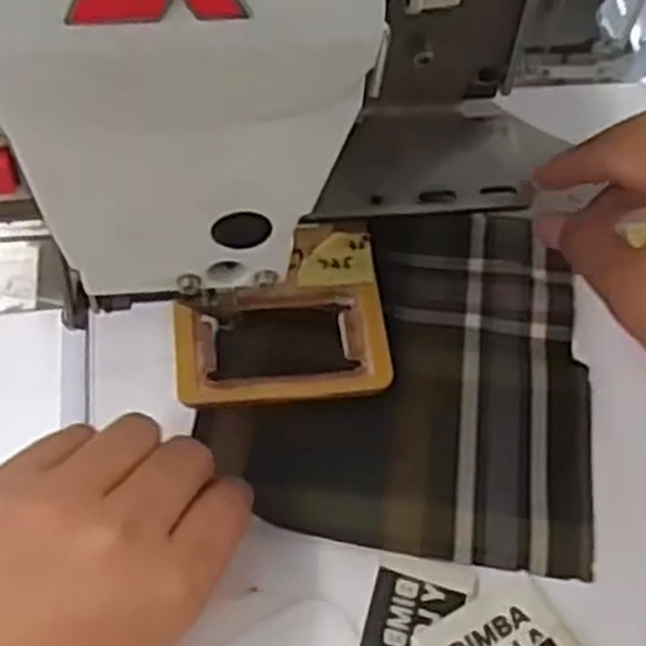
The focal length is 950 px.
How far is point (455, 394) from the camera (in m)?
0.372
